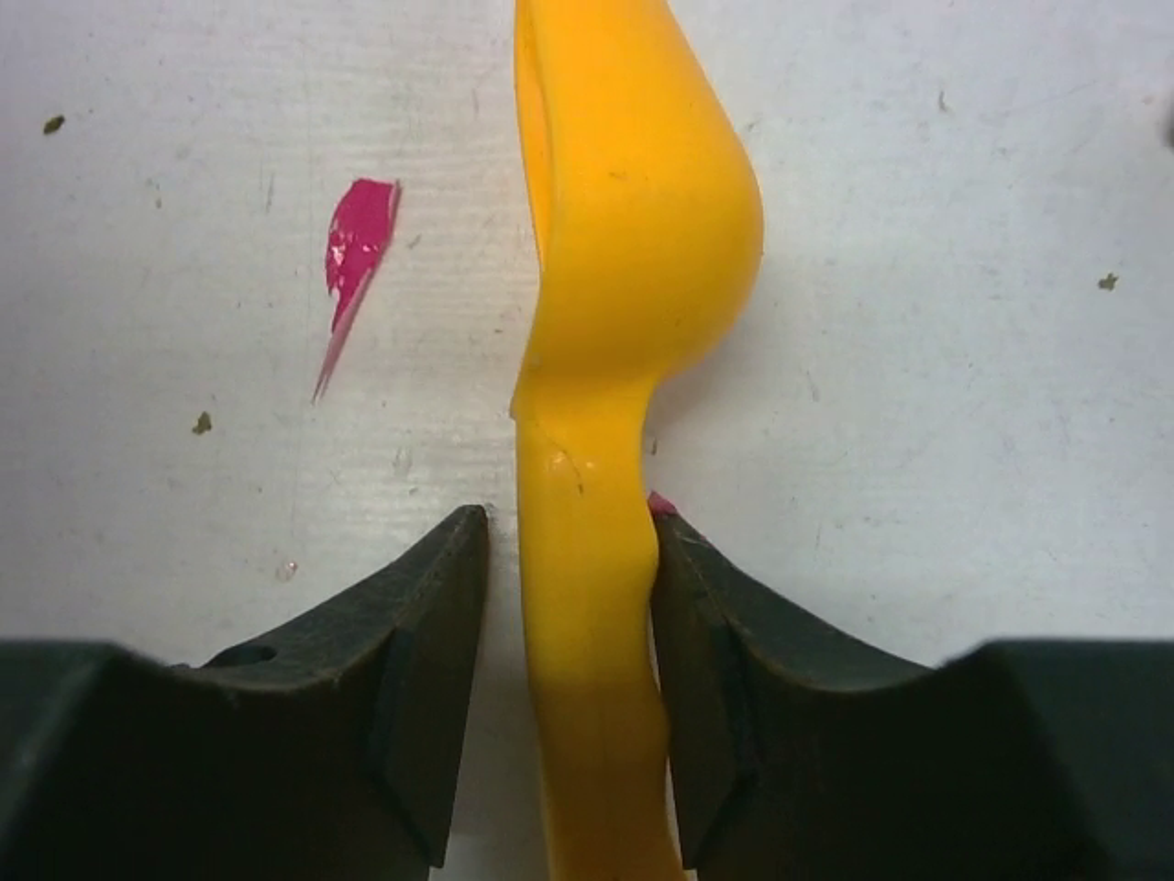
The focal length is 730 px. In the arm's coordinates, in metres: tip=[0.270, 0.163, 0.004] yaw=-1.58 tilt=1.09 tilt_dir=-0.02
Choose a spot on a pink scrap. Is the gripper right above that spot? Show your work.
Pink scrap: pixel (364, 215)
Where the gripper would land: (569, 528)
Error right in the image ≈ -0.048 m
Error up in the image ≈ 0.073 m
Image right, in the arm's axes = (cos(yaw), sin(yaw)) = (cos(-1.58), sin(-1.58)) = (-0.009, -1.000)
Image up, in the arm's axes = (-sin(yaw), cos(yaw)) = (1.000, -0.009)
Move = error right · image right + error up · image up = -0.048 · (-0.009, -1.000) + 0.073 · (1.000, -0.009) = (0.073, 0.047) m
Target = tip + move = (0.270, 0.163) + (0.073, 0.047) = (0.343, 0.210) m
Distance to move = √(0.073² + 0.047²) = 0.087 m
Lined up (within 0.02 m)? 0.087 ≥ 0.02, so no
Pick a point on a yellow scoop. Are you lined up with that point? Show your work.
Yellow scoop: pixel (646, 210)
Where the gripper would land: (569, 528)
Error right in the image ≈ 0.012 m
Error up in the image ≈ 0.046 m
Image right, in the arm's axes = (cos(yaw), sin(yaw)) = (cos(-1.58), sin(-1.58)) = (-0.009, -1.000)
Image up, in the arm's axes = (-sin(yaw), cos(yaw)) = (1.000, -0.009)
Move = error right · image right + error up · image up = 0.012 · (-0.009, -1.000) + 0.046 · (1.000, -0.009) = (0.046, -0.012) m
Target = tip + move = (0.270, 0.163) + (0.046, -0.012) = (0.316, 0.151) m
Distance to move = √(0.046² + (-0.012)²) = 0.048 m
Lined up (within 0.02 m)? 0.048 ≥ 0.02, so no
